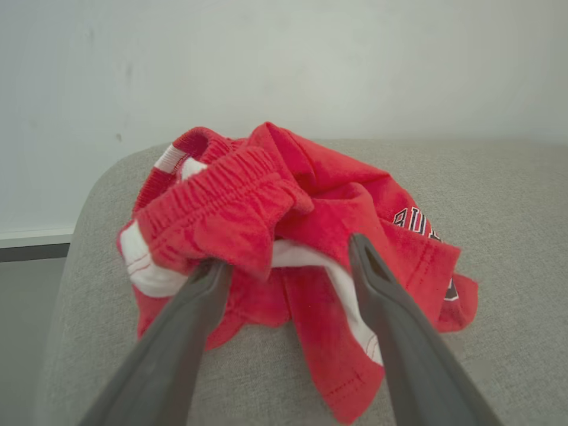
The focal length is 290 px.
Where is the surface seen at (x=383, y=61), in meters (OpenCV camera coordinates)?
(0.134, -0.204, 0.390)

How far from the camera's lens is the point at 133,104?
0.38m

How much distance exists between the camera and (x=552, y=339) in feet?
0.46

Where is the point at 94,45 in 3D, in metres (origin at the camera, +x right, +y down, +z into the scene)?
(-0.208, -0.184, 0.331)

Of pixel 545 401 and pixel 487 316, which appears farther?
pixel 487 316

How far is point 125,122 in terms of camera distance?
15.60 inches

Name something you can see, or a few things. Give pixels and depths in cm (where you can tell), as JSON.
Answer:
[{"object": "clothing", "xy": [278, 200]}, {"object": "grey seat", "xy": [544, 236], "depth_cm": 20.4}]

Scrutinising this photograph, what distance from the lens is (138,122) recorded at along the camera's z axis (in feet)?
1.31

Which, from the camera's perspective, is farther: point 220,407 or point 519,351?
point 519,351

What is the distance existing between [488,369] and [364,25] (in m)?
0.38

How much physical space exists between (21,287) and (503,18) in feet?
2.70

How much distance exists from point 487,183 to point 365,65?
0.23m

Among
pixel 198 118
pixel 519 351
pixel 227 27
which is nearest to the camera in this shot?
pixel 519 351

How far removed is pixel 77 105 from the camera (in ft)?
1.22

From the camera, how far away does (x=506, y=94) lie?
45.2cm

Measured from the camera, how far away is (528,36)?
15.32 inches

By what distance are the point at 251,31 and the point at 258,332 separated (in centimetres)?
34.0

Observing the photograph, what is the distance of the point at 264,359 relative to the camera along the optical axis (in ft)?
0.42
